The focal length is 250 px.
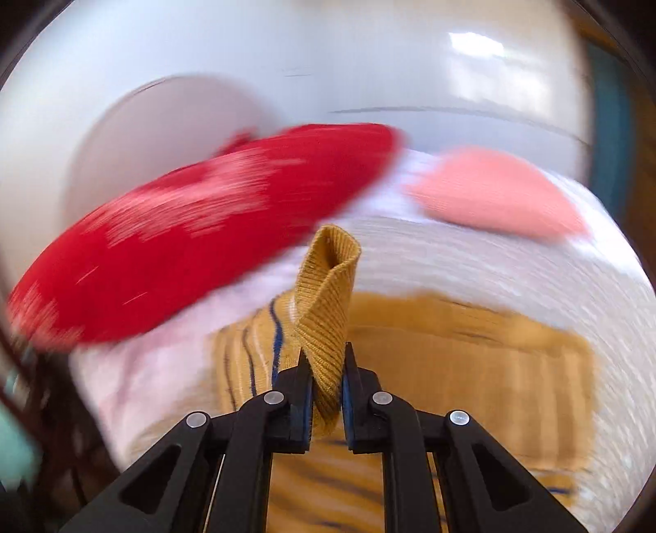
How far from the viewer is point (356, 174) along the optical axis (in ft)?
2.074

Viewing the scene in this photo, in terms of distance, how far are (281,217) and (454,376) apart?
0.380 meters

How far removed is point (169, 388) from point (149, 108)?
1284mm

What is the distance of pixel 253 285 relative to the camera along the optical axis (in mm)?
442

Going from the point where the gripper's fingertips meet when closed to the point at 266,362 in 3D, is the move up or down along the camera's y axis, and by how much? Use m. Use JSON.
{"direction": "down", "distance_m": 0.056}

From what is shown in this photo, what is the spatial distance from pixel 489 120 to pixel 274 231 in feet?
6.169

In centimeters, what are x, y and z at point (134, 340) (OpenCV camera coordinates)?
(-37.1, 11.5, 38.3)

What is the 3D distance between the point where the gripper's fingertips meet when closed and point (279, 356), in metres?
0.165

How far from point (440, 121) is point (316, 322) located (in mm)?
2079

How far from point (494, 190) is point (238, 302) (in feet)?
1.693

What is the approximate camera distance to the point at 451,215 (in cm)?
44.8

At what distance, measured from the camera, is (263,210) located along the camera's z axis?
0.422 metres

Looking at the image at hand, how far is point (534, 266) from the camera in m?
0.333

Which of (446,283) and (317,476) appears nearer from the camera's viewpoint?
(317,476)

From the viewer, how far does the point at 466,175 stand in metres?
0.407

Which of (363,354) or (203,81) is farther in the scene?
(203,81)

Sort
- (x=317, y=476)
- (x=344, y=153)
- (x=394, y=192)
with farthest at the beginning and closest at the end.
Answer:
(x=394, y=192) > (x=344, y=153) > (x=317, y=476)

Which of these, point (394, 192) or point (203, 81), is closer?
point (394, 192)

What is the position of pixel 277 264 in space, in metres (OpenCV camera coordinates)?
(-0.088, -0.035, 0.484)

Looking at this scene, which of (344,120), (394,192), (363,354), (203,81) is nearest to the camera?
(363,354)

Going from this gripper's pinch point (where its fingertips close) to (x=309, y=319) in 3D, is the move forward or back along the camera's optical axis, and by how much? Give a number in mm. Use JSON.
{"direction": "back", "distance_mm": 30}

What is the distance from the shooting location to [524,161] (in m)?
0.390

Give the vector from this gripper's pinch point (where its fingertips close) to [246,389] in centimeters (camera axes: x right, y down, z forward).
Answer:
(-8.6, 8.3, 12.3)

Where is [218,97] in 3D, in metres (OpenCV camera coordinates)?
(-0.608, -1.075, 1.079)

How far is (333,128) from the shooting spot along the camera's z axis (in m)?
0.731

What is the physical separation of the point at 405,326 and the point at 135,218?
0.429 meters

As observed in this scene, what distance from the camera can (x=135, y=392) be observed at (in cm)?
28.1
